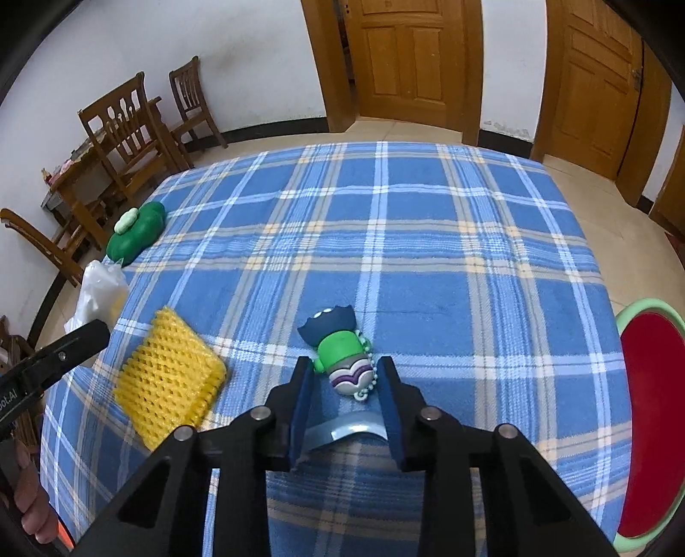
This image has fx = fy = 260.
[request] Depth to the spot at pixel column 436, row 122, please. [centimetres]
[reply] ~141.6 cm
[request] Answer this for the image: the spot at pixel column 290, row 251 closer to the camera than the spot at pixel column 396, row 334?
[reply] no
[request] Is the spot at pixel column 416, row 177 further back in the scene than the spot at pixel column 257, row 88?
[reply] no
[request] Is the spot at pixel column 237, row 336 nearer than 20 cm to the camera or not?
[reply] yes
